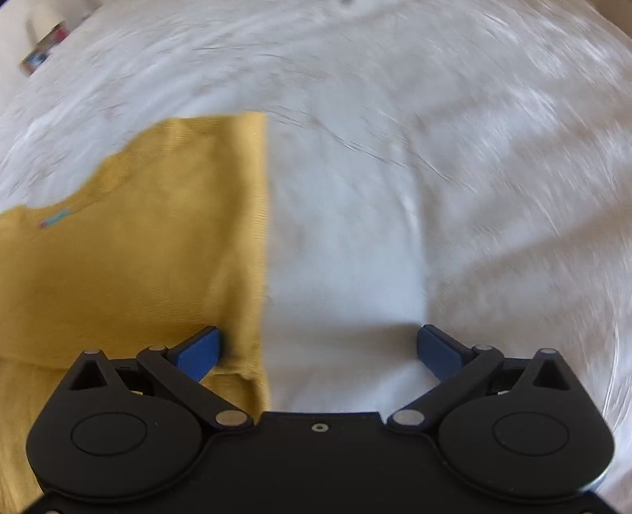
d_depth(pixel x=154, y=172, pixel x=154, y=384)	0.11 m
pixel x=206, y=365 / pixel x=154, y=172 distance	0.14 m
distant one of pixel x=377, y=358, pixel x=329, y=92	Pixel x=329, y=92
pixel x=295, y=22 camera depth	0.26 m
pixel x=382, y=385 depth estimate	0.12 m
